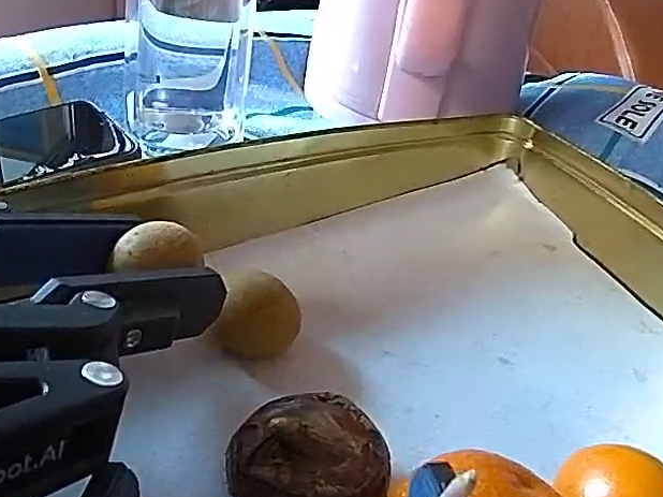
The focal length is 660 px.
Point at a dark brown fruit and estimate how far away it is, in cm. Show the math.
Pixel: (306, 462)
Opposite edges: (227, 476), (387, 450)
Size in pixels = sqrt((387 - 227)^2 + (476 - 450)^2) = 162 px
Real size ≈ 3.9 cm
Depth = focal length * real size / size in pixels = 660 * 3.9 / 162 = 15.9 cm
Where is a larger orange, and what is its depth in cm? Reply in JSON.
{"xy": [622, 496], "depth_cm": 13.9}
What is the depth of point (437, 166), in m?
0.281
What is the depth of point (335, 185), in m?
0.257
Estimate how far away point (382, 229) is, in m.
0.266
